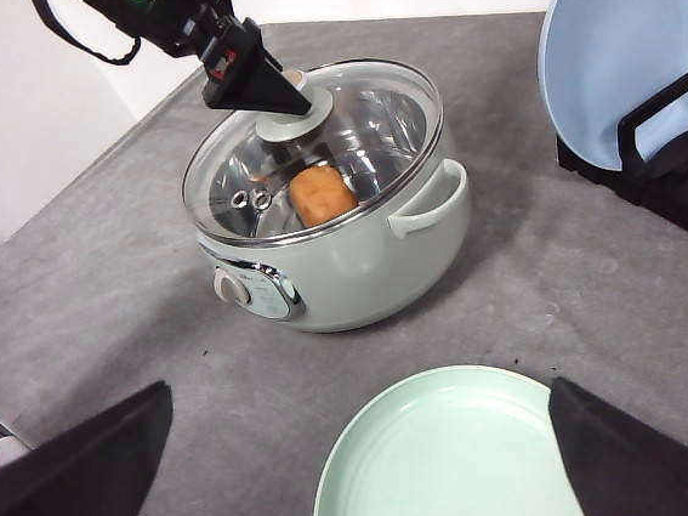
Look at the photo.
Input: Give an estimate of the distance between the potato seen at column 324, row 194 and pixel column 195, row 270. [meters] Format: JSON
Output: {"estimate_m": 0.226}
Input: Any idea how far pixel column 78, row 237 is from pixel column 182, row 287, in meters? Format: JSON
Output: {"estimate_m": 0.245}
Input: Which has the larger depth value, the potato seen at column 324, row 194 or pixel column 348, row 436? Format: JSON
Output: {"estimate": "potato seen at column 324, row 194"}
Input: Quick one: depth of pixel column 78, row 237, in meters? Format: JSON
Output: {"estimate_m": 0.777}
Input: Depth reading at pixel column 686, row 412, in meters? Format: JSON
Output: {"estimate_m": 0.361}
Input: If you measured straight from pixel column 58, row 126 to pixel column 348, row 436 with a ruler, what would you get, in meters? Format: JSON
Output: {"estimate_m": 1.383}
